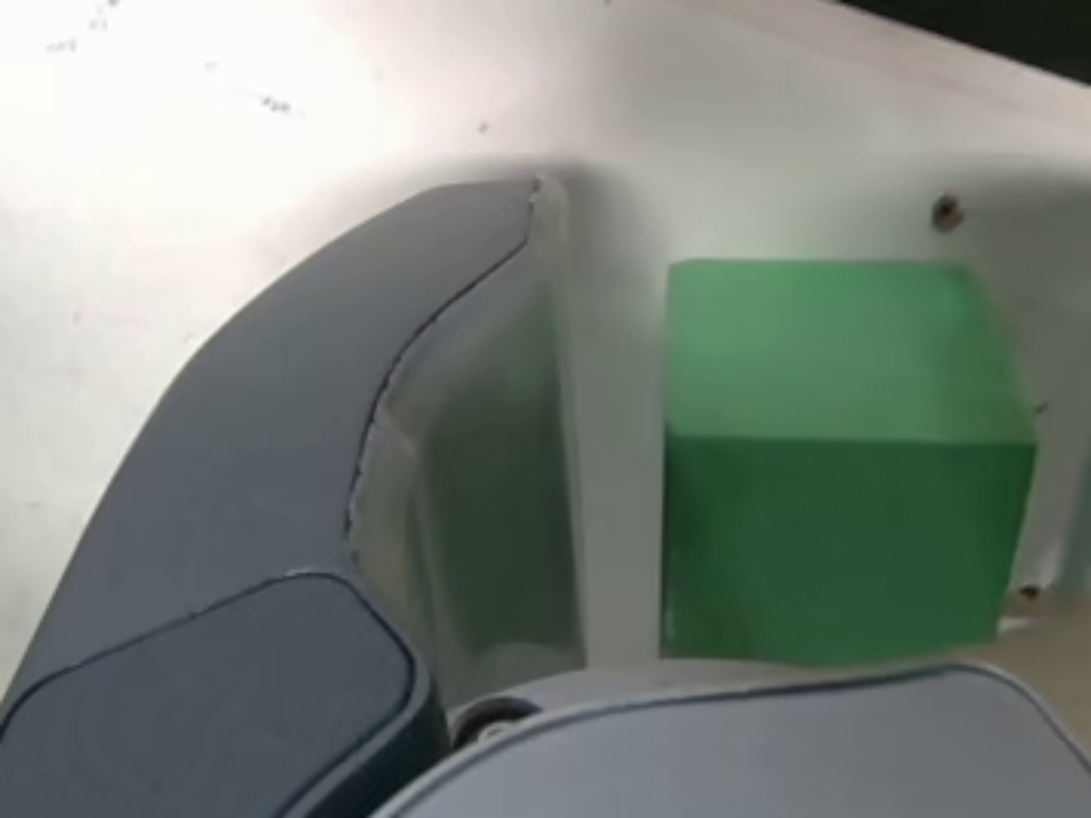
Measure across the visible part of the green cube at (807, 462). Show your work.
True span ≈ 3.7 cm
Opposite edges: (665, 460), (1030, 466)
Span in pixels = √((1030 - 665)² + (466 - 460)²) = 365 px
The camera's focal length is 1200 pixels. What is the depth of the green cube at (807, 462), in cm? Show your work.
Distance from the camera = focal length × true span / span in pixels = 1200 × 3.7 / 365 = 12.2 cm
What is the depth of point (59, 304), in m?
0.174
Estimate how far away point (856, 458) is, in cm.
12.3
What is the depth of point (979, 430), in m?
0.122
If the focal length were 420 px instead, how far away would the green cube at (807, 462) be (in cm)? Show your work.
Distance from the camera = focal length × true span / span in pixels = 420 × 3.7 / 365 = 4.3 cm
